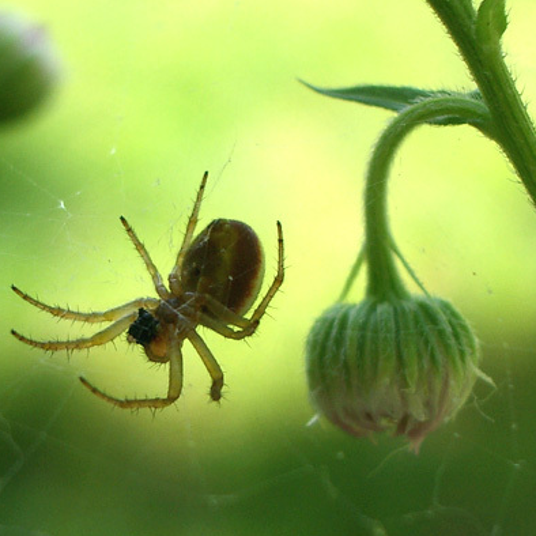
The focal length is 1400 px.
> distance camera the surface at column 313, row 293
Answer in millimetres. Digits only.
82
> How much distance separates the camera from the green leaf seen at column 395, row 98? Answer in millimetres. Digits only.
47
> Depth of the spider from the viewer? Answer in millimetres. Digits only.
64
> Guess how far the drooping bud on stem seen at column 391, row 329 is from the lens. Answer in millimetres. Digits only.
52
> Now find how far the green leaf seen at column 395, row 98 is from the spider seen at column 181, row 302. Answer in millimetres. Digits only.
20
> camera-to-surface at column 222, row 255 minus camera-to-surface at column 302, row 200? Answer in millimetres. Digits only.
-21
